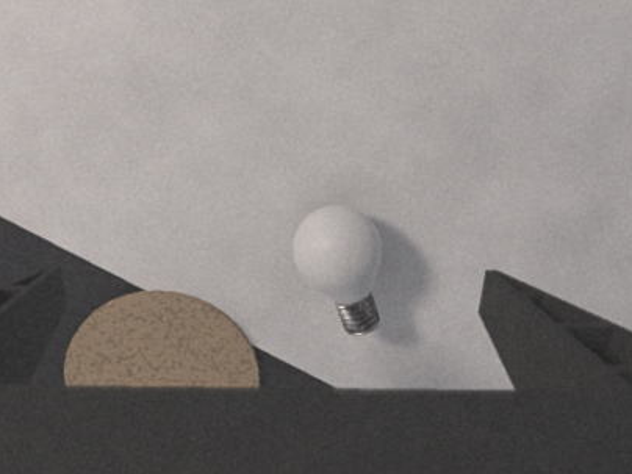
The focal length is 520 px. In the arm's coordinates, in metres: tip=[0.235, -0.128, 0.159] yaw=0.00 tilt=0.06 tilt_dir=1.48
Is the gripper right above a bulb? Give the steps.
Bulb: at (341, 263)
Going straight down, the gripper lands at: (272, 175)
Error right in the picture ≈ 0.027 m
Error up in the picture ≈ -0.025 m
Picture right, in the arm's axes = (cos(yaw), sin(yaw)) = (cos(0.00), sin(0.00)) = (1.000, 0.000)
Picture up, in the arm's axes = (-sin(yaw), cos(yaw)) = (0.000, 1.000)
Move = error right × picture right + error up × picture up = 0.027 × (1.000, 0.000) + (-0.025) × (0.000, 1.000) = (0.027, -0.025) m
New position = tip + move = (0.235, -0.128) + (0.027, -0.025) = (0.262, -0.153) m
Distance to move = √(0.027² + (-0.025)²) = 0.037 m
Lined up (within 0.02 m)? 0.037 ≥ 0.02, so no
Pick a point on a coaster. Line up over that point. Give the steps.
Coaster: at (160, 344)
Going straight down, the gripper lands at: (272, 175)
Error right in the picture ≈ -0.054 m
Error up in the picture ≈ -0.084 m
Picture right, in the arm's axes = (cos(yaw), sin(yaw)) = (cos(0.00), sin(0.00)) = (1.000, 0.000)
Picture up, in the arm's axes = (-sin(yaw), cos(yaw)) = (0.000, 1.000)
Move = error right × picture right + error up × picture up = -0.054 × (1.000, 0.000) + (-0.084) × (0.000, 1.000) = (-0.054, -0.084) m
New position = tip + move = (0.235, -0.128) + (-0.054, -0.084) = (0.181, -0.212) m
Distance to move = √((-0.054)² + (-0.084)²) = 0.100 m
Already lined up (within 0.02 m)? 0.100 ≥ 0.02, so no
